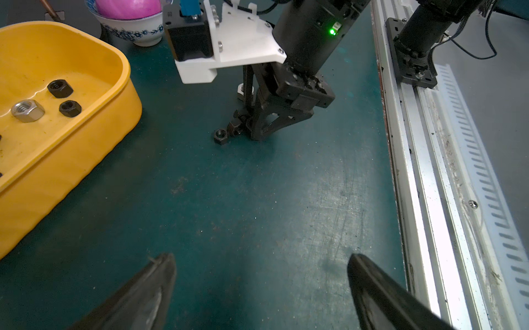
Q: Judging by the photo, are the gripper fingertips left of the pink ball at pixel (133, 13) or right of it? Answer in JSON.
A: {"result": "right"}
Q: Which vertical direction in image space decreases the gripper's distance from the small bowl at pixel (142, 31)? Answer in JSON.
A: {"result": "up"}
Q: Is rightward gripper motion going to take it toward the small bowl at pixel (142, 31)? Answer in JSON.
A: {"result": false}
